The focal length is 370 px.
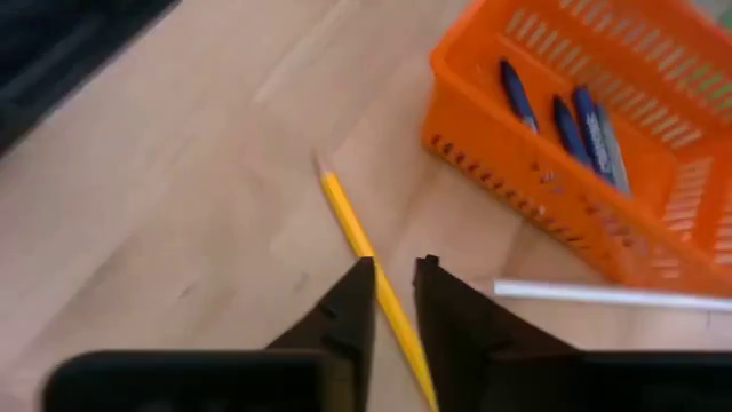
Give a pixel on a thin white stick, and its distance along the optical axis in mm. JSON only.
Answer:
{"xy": [595, 296], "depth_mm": 169}

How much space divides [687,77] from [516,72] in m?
0.078

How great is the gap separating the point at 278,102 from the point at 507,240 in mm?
123

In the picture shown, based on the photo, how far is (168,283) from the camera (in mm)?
138

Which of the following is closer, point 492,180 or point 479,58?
point 492,180

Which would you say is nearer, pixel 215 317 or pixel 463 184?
pixel 215 317

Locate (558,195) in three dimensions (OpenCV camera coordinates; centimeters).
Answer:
(7.4, -0.5, 14.1)

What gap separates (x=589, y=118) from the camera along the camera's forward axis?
0.192 metres

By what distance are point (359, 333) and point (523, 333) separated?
0.028 meters

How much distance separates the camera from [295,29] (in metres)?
0.182

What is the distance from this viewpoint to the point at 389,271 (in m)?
0.156

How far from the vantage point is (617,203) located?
12.3cm

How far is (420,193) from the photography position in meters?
0.170

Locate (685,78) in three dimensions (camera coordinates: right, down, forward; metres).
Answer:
(0.154, -0.062, 0.176)

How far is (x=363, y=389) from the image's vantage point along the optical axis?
2.52 inches

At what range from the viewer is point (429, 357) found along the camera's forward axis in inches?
3.46

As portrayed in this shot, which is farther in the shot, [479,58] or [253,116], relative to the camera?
[479,58]

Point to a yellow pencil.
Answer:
(364, 254)

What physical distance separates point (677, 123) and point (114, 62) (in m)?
0.275
